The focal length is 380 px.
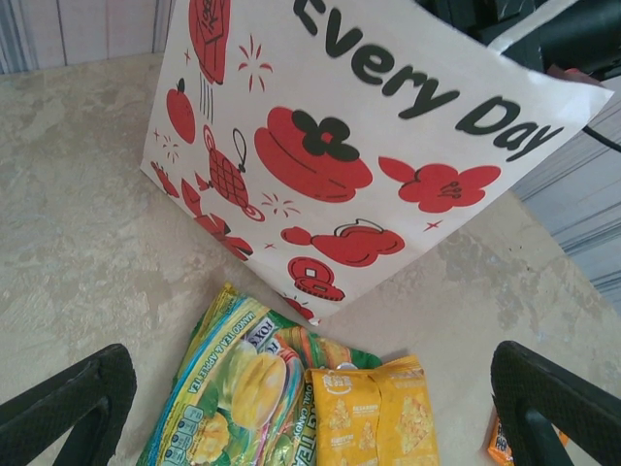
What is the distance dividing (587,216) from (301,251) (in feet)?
1.79

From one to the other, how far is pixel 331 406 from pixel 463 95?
21.2cm

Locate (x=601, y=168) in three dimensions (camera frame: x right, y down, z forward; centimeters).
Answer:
(42.7, -9.0, 54.2)

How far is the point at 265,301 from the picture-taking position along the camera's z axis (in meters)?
0.32

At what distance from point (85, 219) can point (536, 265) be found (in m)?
0.54

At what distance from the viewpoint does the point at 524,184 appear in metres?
0.63

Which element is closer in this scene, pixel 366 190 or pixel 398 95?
pixel 398 95

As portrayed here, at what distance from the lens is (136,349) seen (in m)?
0.27

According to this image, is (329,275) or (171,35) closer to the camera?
(171,35)

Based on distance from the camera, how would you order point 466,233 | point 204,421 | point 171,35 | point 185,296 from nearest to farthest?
point 171,35 < point 204,421 < point 185,296 < point 466,233

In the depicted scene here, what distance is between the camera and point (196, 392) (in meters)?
0.25

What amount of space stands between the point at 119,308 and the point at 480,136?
0.846 ft

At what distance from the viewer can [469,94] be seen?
0.14 meters

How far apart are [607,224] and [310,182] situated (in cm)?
58.1

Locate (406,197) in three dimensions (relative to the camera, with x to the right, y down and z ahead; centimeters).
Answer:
(4.8, -1.6, 18.3)

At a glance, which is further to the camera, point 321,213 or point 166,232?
point 166,232

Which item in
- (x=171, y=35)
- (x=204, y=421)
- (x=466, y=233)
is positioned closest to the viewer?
(x=171, y=35)

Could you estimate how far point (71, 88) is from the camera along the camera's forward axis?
1.111 feet

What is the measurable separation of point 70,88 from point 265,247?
0.24 metres

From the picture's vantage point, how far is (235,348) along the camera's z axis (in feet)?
0.88

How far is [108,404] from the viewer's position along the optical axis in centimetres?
8.6

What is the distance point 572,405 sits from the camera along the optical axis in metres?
0.07

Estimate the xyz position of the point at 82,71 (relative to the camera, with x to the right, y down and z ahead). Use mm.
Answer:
(-210, -149, 352)
